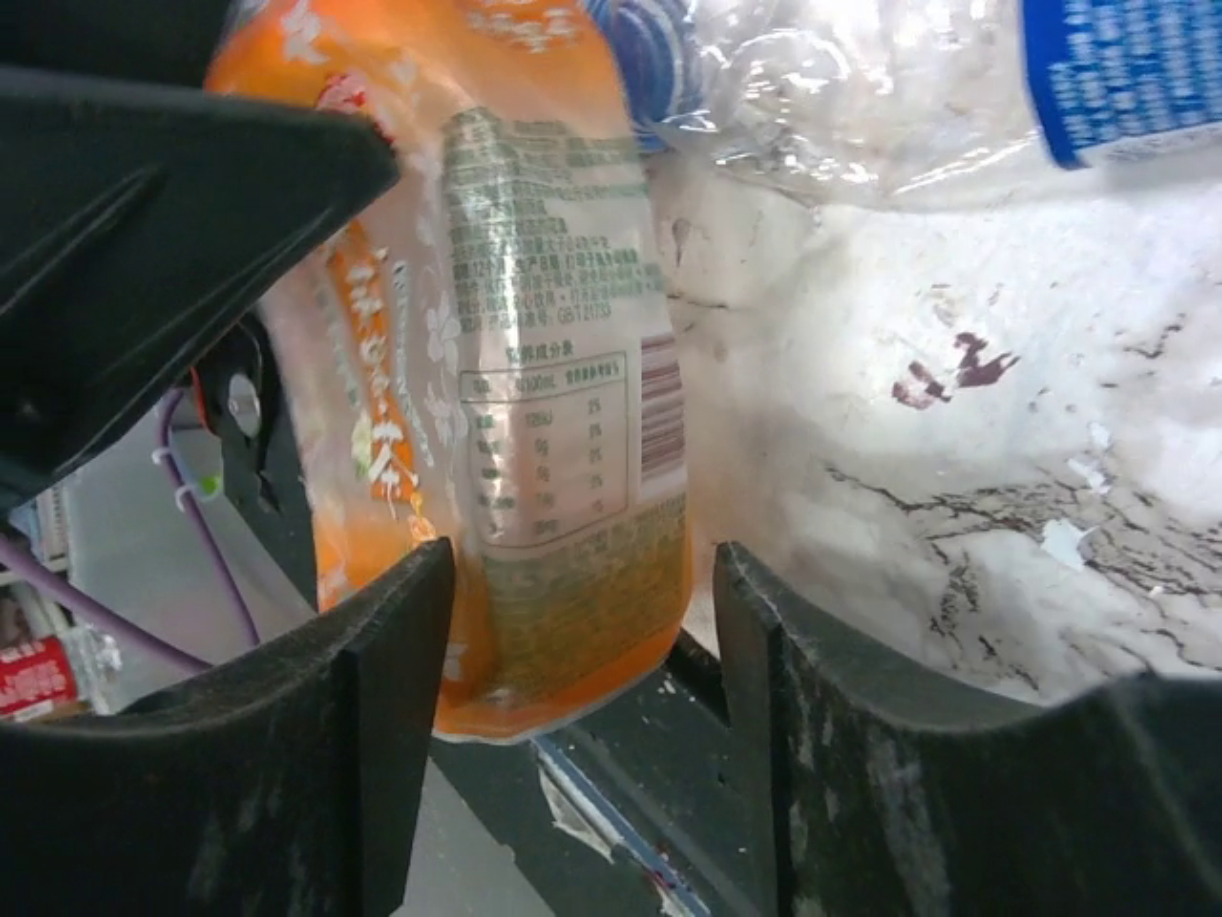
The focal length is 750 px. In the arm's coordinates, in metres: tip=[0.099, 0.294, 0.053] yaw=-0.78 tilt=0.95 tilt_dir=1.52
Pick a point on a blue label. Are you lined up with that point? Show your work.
Blue label: pixel (1121, 71)
Where the gripper would land if lowered vertically: (587, 562)
Gap right in the picture ≈ 0.080 m
Gap up in the picture ≈ 0.077 m
Picture right, in the arm's axes = (cos(yaw), sin(yaw)) = (cos(-0.78), sin(-0.78)) = (0.711, -0.703)
Picture up, in the arm's axes = (-sin(yaw), cos(yaw)) = (0.703, 0.711)
Move = gap right × picture right + gap up × picture up = 0.080 × (0.711, -0.703) + 0.077 × (0.703, 0.711) = (0.111, -0.001) m
Goal = tip + move = (0.099, 0.294) + (0.111, -0.001) = (0.210, 0.293) m
Length of the move = √(0.111² + (-0.001)²) = 0.111 m
Lined up (within 0.02 m)? 0.111 ≥ 0.02, so no
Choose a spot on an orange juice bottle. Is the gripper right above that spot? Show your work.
Orange juice bottle: pixel (478, 358)
Where the gripper would land if lowered vertically: (587, 562)
Gap right in the picture ≈ 0.002 m
Gap up in the picture ≈ 0.043 m
Picture right, in the arm's axes = (cos(yaw), sin(yaw)) = (cos(-0.78), sin(-0.78)) = (0.711, -0.703)
Picture up, in the arm's axes = (-sin(yaw), cos(yaw)) = (0.703, 0.711)
Move = gap right × picture right + gap up × picture up = 0.002 × (0.711, -0.703) + 0.043 × (0.703, 0.711) = (0.032, 0.029) m
Goal = tip + move = (0.099, 0.294) + (0.032, 0.029) = (0.131, 0.323) m
Length of the move = √(0.032² + 0.029²) = 0.043 m
Lined up (within 0.02 m)? 0.043 ≥ 0.02, so no
